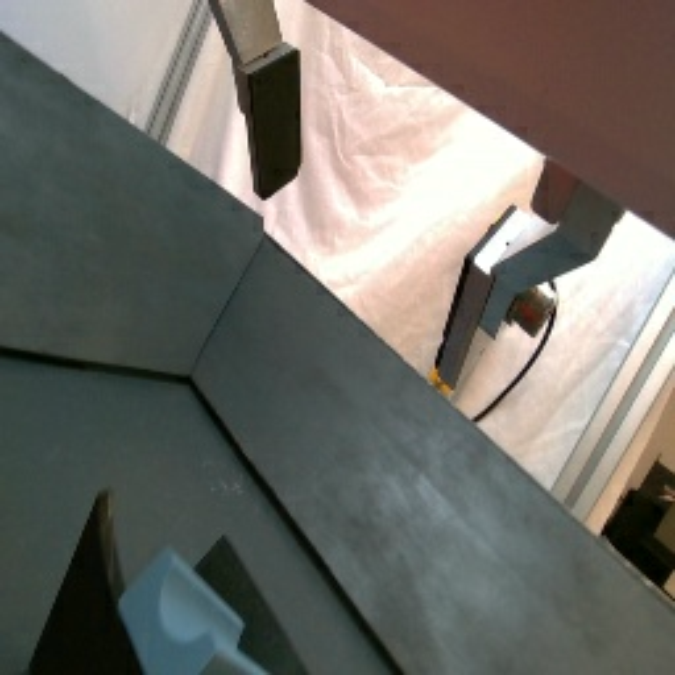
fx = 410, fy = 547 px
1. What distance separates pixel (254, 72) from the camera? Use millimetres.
Looks like 124 millimetres.
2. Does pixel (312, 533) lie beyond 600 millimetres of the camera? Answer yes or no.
No
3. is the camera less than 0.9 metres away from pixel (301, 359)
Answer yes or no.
Yes
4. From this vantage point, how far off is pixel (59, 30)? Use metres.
About 0.810 metres from the camera.
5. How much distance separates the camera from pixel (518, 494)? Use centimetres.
Looks like 40.7 centimetres.
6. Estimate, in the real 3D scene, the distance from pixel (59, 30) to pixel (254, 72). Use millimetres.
I'd say 944 millimetres.
